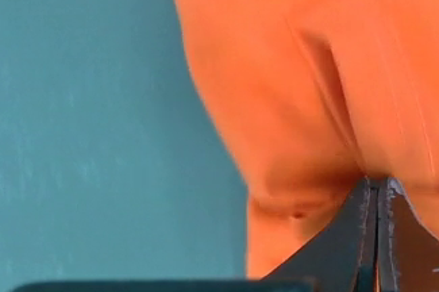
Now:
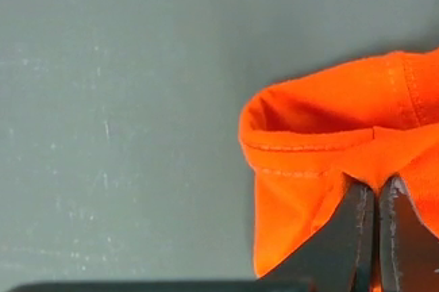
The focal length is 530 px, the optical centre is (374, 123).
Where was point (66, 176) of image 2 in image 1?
out of view
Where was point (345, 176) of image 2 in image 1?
moved
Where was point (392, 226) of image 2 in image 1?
on the gripper
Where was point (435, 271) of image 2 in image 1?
on the gripper
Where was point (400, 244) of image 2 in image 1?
on the gripper
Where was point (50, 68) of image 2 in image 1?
out of view
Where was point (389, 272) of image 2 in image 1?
on the gripper
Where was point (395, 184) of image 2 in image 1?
moved
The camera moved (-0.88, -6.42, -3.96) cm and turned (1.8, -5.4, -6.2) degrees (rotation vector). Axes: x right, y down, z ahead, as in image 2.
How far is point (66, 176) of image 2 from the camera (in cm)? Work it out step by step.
In image 1: out of view, so can't triangulate
Depth by eye: about 17.7 cm
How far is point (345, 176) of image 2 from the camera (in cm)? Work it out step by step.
In image 1: it moved, so can't triangulate
Depth by eye: about 15.6 cm
